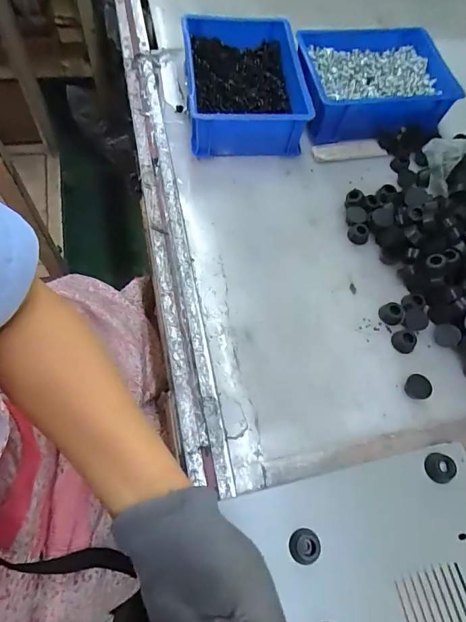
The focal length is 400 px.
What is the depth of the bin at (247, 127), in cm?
53.5
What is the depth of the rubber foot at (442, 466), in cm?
35.1
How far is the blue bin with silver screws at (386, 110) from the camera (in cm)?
56.5
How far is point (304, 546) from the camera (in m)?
0.31
